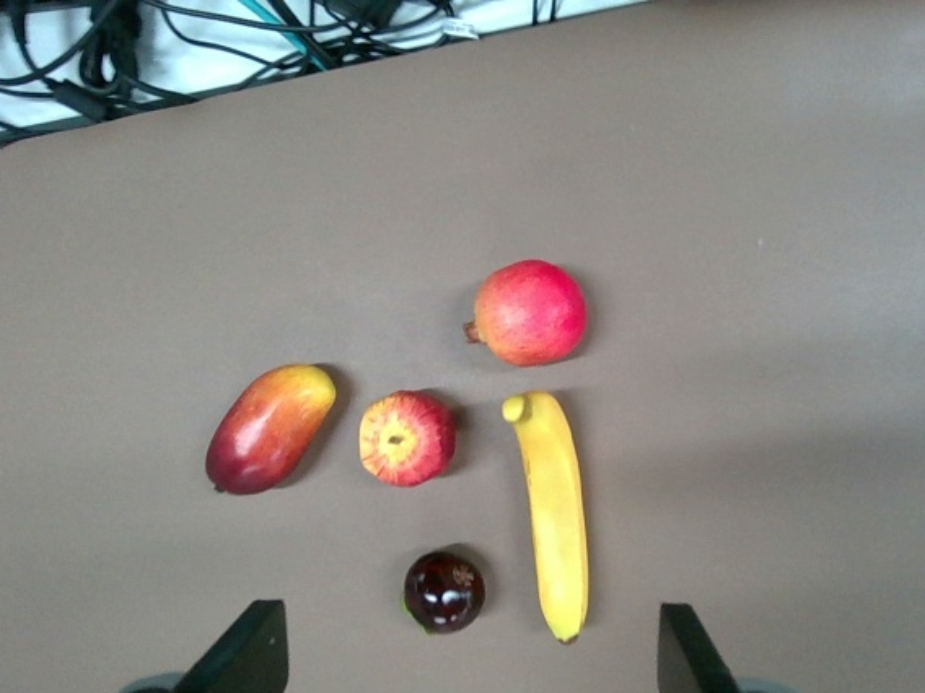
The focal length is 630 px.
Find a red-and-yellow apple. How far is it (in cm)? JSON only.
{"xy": [406, 438], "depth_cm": 43.7}
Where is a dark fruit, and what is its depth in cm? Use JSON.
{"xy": [443, 589], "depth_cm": 45.4}
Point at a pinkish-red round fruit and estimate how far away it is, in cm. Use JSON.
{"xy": [530, 313], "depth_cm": 41.6}
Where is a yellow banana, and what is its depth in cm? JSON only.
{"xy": [551, 513], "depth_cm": 44.5}
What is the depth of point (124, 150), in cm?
52.0
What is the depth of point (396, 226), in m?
0.496
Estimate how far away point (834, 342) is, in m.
0.461
